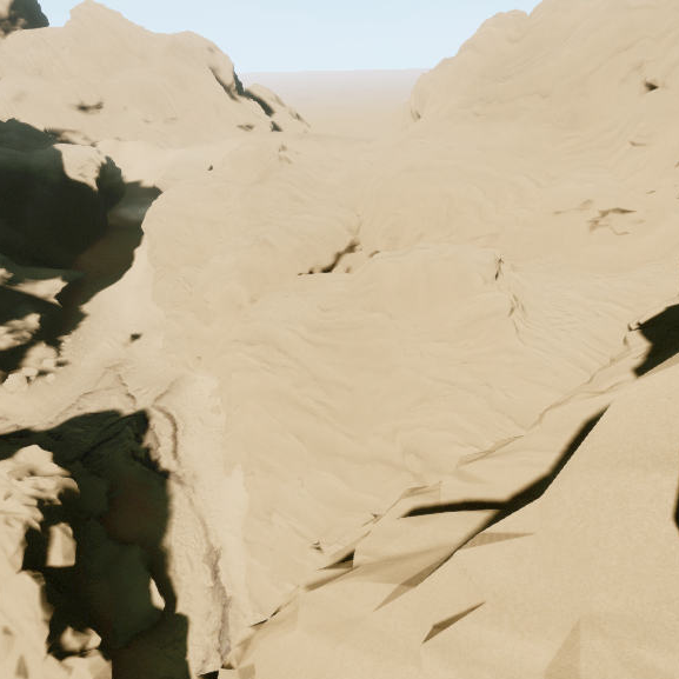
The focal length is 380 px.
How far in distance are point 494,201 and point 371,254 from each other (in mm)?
9200

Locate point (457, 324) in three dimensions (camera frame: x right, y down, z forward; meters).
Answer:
(5.58, -0.75, 17.73)

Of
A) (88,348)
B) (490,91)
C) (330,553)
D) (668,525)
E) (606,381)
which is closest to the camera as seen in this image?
(668,525)

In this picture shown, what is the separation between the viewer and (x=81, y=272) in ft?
158

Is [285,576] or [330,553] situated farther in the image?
[285,576]

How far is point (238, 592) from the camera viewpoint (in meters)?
20.8

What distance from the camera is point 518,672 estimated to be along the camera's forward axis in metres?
2.89

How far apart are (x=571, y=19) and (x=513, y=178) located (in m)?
11.5

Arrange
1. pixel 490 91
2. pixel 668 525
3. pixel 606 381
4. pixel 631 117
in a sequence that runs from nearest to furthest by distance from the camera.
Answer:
pixel 668 525 < pixel 606 381 < pixel 631 117 < pixel 490 91

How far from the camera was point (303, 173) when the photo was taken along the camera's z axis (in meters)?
34.9

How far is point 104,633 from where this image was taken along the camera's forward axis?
17.6 meters

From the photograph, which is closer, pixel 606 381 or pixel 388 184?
pixel 606 381

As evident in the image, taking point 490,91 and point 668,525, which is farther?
point 490,91

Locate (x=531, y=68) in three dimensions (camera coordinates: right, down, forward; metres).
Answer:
(12.53, -17.69, 23.91)

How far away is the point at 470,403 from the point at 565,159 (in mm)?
17822

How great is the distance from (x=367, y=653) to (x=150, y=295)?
4666 cm

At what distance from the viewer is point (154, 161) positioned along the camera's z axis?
77328 millimetres

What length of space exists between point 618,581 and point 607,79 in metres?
28.2

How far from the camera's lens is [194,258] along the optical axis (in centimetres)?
3832

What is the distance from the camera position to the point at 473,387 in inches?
578

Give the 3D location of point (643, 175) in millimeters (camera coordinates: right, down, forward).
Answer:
(15835, -8545, 19161)

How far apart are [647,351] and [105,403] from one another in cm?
3624

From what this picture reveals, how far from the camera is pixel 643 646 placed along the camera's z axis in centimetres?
247
